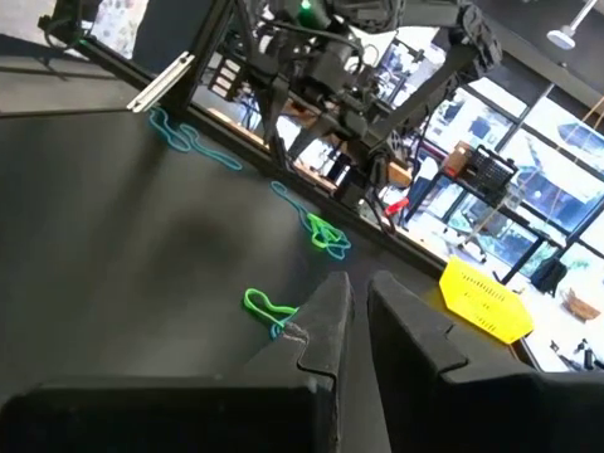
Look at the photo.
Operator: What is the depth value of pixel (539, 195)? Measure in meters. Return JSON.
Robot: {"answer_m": 3.40}
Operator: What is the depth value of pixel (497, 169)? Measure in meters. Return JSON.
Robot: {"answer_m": 3.27}
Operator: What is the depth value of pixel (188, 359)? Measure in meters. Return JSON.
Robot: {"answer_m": 0.29}
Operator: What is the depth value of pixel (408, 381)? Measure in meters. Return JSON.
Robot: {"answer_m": 0.07}
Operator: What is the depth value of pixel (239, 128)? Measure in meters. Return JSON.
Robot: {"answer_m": 0.78}
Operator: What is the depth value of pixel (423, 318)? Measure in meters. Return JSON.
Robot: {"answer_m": 0.08}
